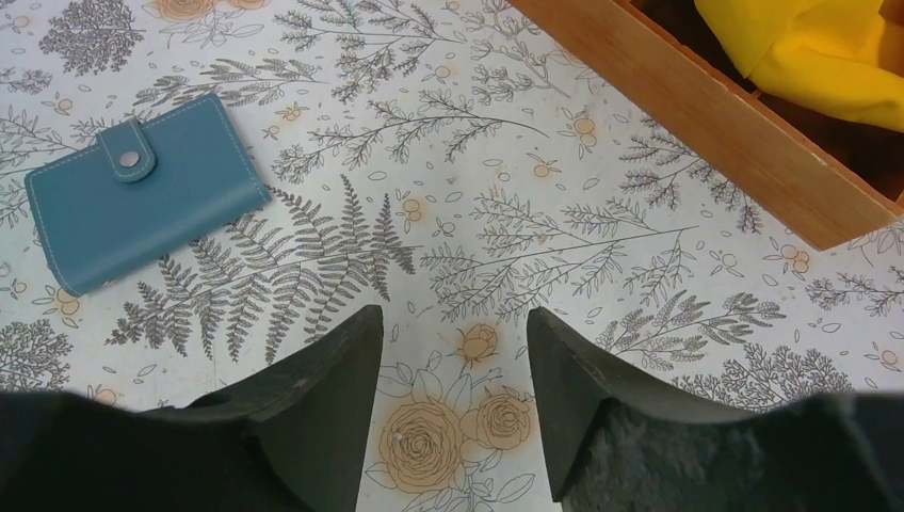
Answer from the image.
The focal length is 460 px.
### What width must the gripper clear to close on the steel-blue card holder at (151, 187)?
Roughly 0.105 m.

